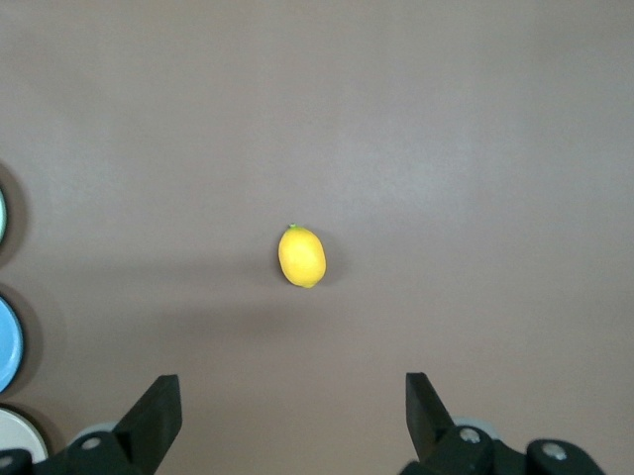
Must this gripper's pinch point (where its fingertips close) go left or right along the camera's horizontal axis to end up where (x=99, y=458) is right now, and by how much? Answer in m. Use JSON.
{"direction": "left", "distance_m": 0.045}

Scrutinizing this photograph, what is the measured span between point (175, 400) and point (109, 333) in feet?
1.738

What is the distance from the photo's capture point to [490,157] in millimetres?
564

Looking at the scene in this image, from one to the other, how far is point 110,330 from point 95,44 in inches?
17.09

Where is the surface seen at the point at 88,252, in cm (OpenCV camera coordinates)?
(-35.6, 2.1, 58.6)

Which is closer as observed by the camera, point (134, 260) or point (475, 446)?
point (475, 446)

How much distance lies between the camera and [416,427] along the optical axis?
0.133 m

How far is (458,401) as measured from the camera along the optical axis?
1.933 feet

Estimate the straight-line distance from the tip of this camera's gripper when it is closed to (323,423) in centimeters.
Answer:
48.9

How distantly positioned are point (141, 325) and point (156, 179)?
0.226 metres

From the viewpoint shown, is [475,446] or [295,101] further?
[295,101]

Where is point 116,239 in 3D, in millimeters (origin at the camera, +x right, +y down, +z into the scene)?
(-311, 1, 584)

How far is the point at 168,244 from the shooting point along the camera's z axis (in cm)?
58.4

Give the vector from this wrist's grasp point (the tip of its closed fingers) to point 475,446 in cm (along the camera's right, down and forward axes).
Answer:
(5.1, -0.5, -6.5)

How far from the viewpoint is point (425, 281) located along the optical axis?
58.0 centimetres

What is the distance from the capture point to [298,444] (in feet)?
1.963

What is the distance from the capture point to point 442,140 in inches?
22.19

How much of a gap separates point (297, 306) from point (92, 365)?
0.337 meters

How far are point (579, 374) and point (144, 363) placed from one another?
0.673 m

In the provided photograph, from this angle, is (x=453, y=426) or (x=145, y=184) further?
(x=145, y=184)

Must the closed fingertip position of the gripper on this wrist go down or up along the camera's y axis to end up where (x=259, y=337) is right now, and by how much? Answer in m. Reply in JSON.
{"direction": "down", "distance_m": 0.093}

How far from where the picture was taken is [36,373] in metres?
0.599

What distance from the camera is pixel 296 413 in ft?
1.954

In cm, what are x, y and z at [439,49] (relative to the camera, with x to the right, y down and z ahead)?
(17.5, -27.6, 55.5)

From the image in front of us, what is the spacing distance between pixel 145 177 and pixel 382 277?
390mm
